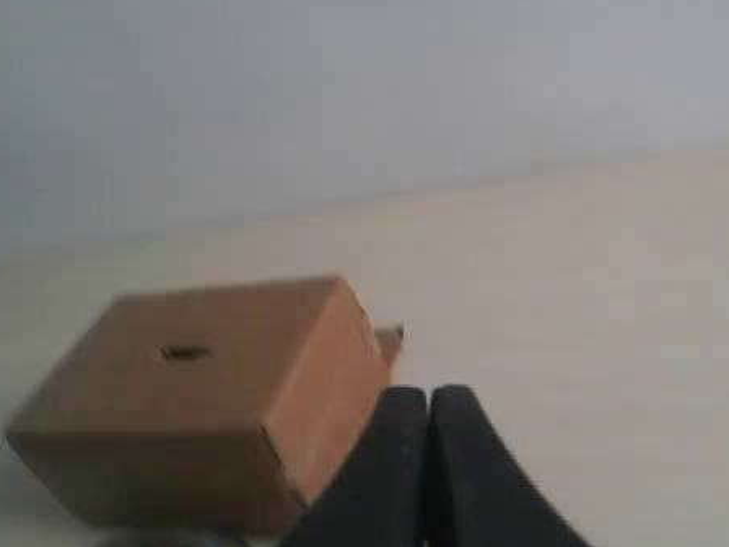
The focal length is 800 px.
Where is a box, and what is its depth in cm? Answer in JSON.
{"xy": [204, 407], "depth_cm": 46.1}
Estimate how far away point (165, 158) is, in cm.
84.9
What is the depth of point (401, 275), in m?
0.697
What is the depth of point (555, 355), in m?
0.556
